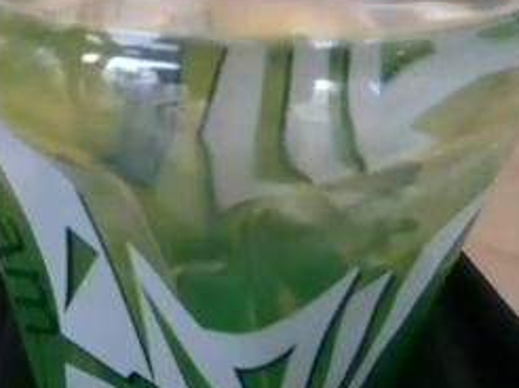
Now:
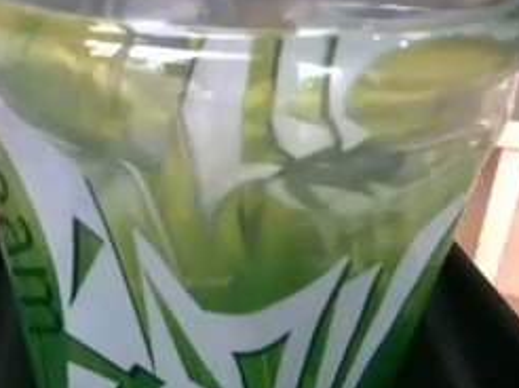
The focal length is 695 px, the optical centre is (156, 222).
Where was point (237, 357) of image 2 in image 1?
moved
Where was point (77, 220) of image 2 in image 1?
moved
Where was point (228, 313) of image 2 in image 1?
moved
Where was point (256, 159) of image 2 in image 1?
moved
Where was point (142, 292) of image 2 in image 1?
moved
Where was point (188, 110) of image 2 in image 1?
moved
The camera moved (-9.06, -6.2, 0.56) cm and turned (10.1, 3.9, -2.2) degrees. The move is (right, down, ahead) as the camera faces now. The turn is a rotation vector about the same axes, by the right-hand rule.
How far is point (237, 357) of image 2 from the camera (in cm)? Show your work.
Match in image 1: it moved, so can't triangulate
Estimated depth ≈ 7.7 cm
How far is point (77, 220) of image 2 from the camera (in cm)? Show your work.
Match in image 1: it moved, so can't triangulate
Estimated depth ≈ 7.3 cm
